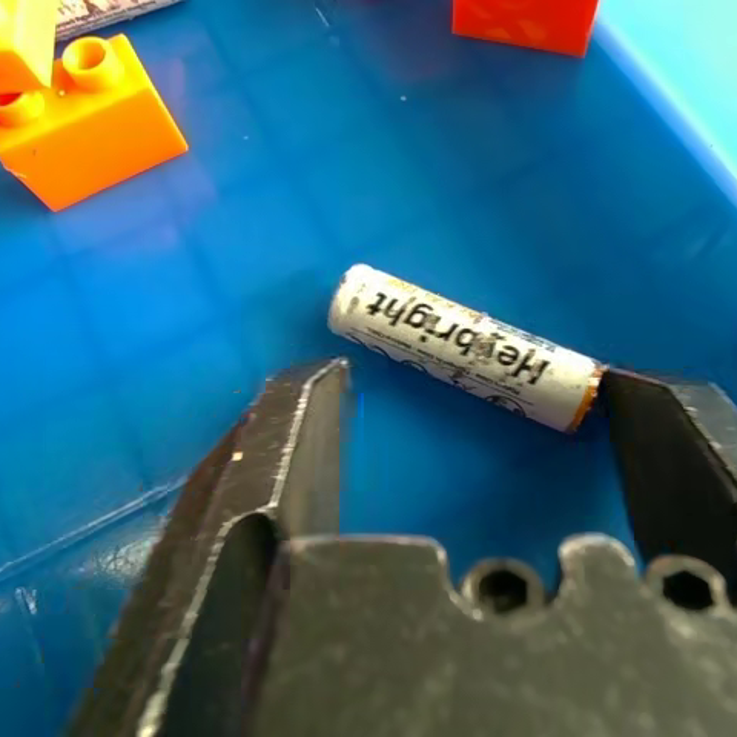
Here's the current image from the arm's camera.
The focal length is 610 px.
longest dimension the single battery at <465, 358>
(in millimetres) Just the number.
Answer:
49
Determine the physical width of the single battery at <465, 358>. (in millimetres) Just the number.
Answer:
13
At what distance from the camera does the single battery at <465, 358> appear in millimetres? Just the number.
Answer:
104
